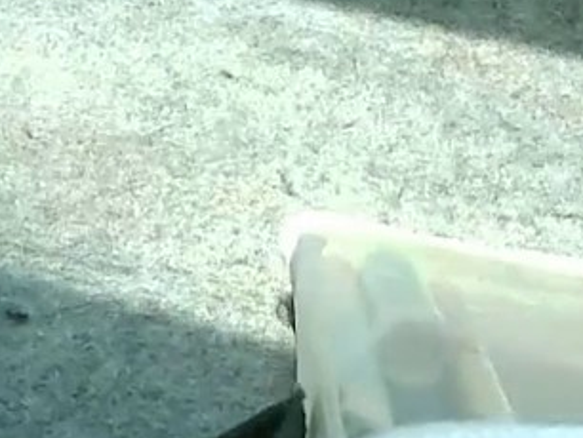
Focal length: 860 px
Q1. whether the point at x=562, y=317 is farther from the viewer than the point at x=170, y=210
A1. No

Q2. Calculate the distance from the point at x=422, y=6 to the point at x=6, y=294. I need it in millimetres. Digits only.
A2. 201

Q3. i need the depth for the point at x=261, y=6
I need it in millimetres. Digits only.
A3. 367

Q4. How far from the point at x=90, y=159 is the point at x=170, y=210? I need it in millimetres. Digits only.
A4. 38

Q5. Could you tell me how far apart the point at x=261, y=6 and the point at x=562, y=317 really are? I need it in millimetres. Digits only.
A5. 184

Q6. Which of the point at x=6, y=294 and the point at x=422, y=6 is at the greater distance from the camera?
A6. point at x=422, y=6

